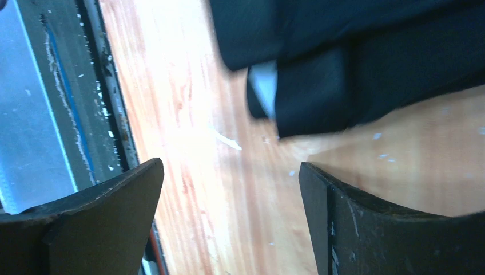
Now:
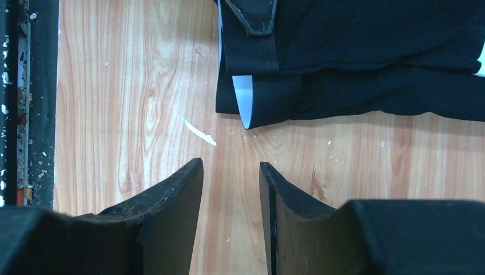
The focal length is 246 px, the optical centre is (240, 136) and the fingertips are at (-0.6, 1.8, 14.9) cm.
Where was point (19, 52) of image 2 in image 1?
[110, 88]
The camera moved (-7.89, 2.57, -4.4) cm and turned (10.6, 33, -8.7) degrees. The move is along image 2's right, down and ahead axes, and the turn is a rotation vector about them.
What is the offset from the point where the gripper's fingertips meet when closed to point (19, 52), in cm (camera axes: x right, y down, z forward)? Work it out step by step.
Same point in image 1: (110, 88)
Lens distortion: small
Without the rotation = (110, 88) rotated by (-10.6, -33, 8.7) degrees = (-168, 68)
Shift in x = -168 - 19 = -187 px
Pixels from centre = -168 - 240 = -408 px
Depth = (focal length · move right - pixels from centre · move ahead) / shift = (246 · (-7.89) - (-408) · (-4.4)) / (-187) = (-1940.94 - 1795.2) / (-187) = -3736.14 / (-187) = 20.0 cm
Right of the camera ≈ -18.1 cm
Down from the camera ≈ -6.9 cm
Offset = (right, down, depth) - fingertips = (-18.1, -6.9, 20.0) - (-0.6, 1.8, 14.9) = (-17.5, -8.7, 5.1) cm
Is that point where the fingertips would close? no
